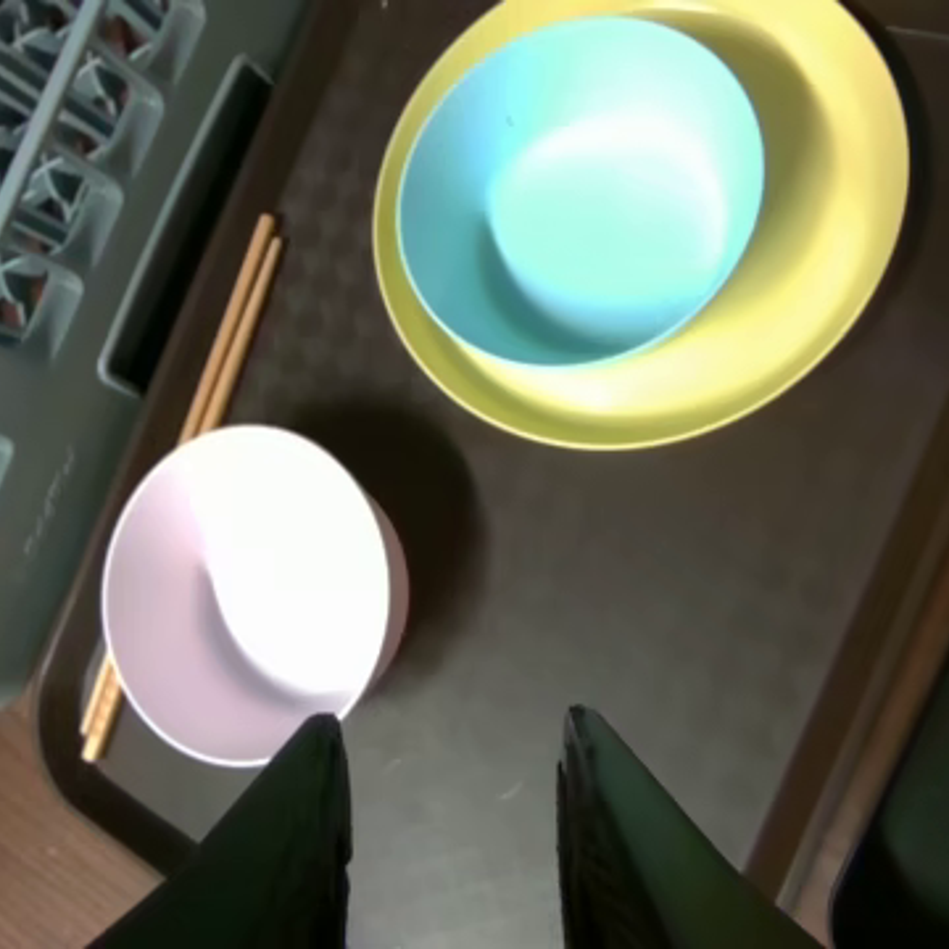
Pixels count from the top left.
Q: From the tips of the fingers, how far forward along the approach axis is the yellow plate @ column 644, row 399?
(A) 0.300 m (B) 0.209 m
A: (B) 0.209 m
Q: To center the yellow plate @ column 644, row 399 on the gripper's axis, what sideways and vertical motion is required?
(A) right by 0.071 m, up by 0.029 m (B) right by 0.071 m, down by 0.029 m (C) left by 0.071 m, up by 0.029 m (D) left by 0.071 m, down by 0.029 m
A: (B) right by 0.071 m, down by 0.029 m
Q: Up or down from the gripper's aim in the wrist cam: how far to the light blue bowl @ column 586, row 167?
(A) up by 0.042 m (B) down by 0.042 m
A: (A) up by 0.042 m
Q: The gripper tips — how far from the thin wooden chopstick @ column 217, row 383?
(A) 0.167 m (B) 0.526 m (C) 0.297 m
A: (C) 0.297 m
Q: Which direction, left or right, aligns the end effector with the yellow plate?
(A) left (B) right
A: (B) right
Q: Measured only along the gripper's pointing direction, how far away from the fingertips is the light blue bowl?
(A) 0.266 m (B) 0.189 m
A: (A) 0.266 m
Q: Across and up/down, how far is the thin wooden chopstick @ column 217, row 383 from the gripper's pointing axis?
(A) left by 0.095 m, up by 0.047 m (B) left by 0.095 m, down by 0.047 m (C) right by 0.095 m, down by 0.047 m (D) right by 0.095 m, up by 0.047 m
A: (B) left by 0.095 m, down by 0.047 m
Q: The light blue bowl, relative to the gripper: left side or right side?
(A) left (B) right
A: (B) right
